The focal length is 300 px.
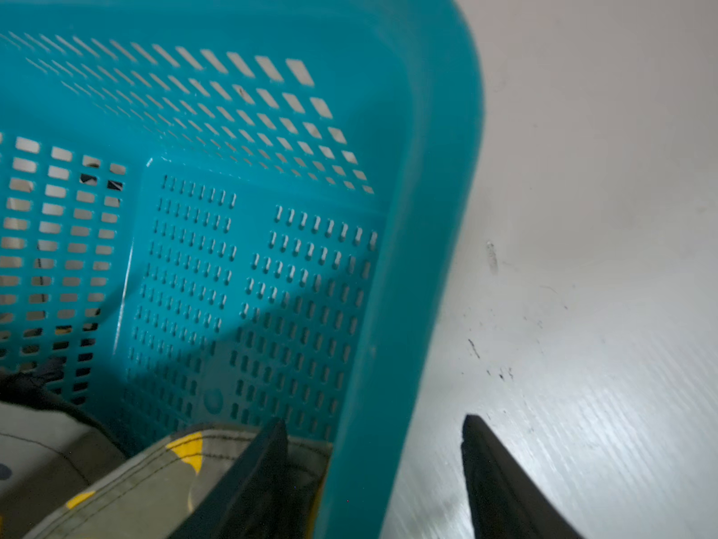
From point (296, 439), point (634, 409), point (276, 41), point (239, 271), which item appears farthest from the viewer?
point (239, 271)

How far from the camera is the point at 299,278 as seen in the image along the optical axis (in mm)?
170

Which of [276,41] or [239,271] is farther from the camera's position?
[239,271]

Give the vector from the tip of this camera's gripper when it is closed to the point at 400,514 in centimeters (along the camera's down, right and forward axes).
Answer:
(7.2, 1.9, 6.6)

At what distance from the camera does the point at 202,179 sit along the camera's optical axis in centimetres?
19.5

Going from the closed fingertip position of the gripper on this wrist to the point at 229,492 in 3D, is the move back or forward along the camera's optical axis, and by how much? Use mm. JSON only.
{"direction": "back", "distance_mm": 31}

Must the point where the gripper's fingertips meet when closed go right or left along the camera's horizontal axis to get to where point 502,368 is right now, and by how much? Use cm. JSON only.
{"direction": "right", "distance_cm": 6.6}

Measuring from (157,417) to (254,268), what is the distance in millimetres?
122

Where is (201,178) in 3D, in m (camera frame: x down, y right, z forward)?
(-0.054, -0.099, 0.195)

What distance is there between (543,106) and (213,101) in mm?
143

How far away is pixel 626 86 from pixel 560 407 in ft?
0.444

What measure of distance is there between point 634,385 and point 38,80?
300 mm

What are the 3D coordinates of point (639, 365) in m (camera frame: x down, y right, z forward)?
(0.038, 0.119, 0.124)

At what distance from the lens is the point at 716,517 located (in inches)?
4.56

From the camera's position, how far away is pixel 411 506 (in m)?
0.159

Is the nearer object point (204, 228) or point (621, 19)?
point (621, 19)

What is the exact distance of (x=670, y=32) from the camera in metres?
0.119

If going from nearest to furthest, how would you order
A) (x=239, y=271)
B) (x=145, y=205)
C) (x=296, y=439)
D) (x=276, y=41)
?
(x=276, y=41)
(x=296, y=439)
(x=239, y=271)
(x=145, y=205)

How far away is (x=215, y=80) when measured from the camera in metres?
0.099

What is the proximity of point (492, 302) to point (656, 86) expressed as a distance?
0.359ft

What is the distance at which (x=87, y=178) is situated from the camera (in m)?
0.194

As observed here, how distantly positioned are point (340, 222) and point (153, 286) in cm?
14.5

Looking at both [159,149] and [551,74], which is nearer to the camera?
[551,74]

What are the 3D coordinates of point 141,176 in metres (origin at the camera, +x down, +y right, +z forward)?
(-0.060, -0.148, 0.210)

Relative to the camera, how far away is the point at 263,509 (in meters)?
0.078

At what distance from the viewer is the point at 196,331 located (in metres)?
0.200

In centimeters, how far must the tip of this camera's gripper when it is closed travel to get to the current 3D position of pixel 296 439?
2.4
